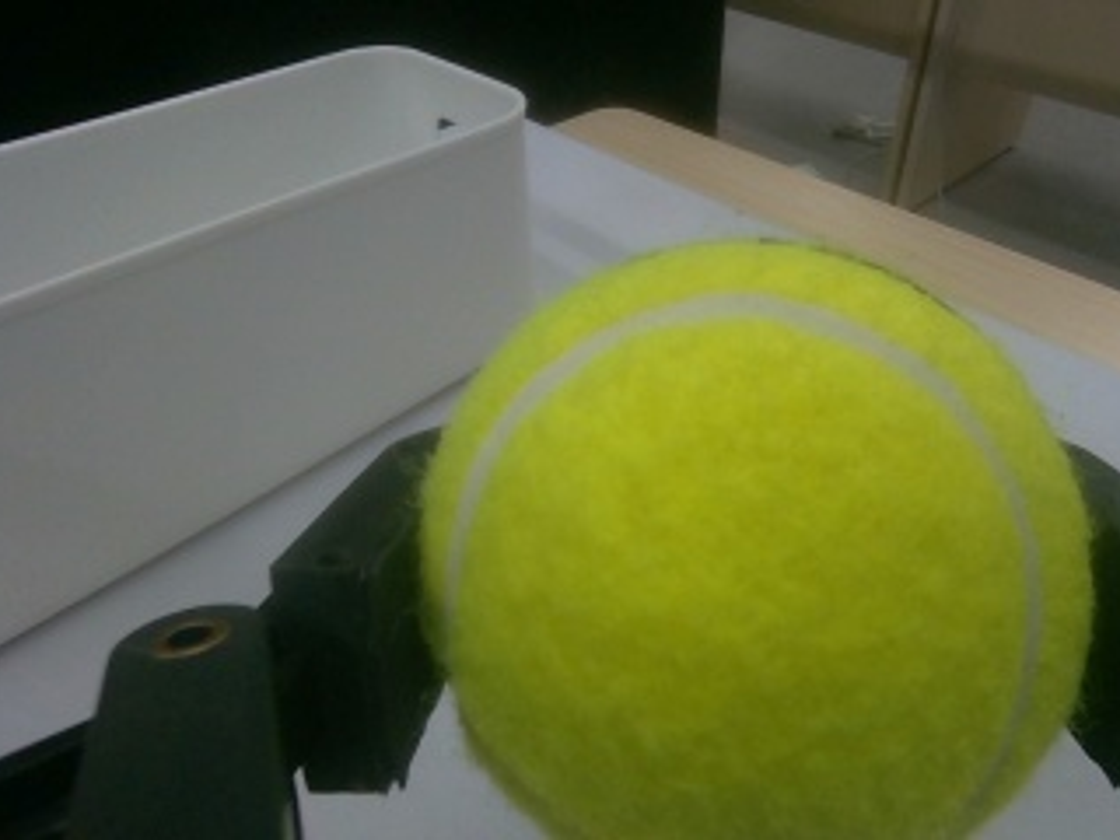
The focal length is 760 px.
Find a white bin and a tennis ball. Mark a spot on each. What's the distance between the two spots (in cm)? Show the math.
White bin: pixel (225, 264), depth ≈ 19.8 cm
Tennis ball: pixel (757, 537), depth ≈ 6.1 cm
Gap across the image ≈ 13.1 cm
Depth gap = 19.8 - 6.1 = 13.7 cm
Total distance = √(gap across the image² + depth gap²) = √(13.1² + 13.7²) = 19.0 cm
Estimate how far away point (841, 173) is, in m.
1.88
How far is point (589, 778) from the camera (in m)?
0.07
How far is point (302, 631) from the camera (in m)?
0.07
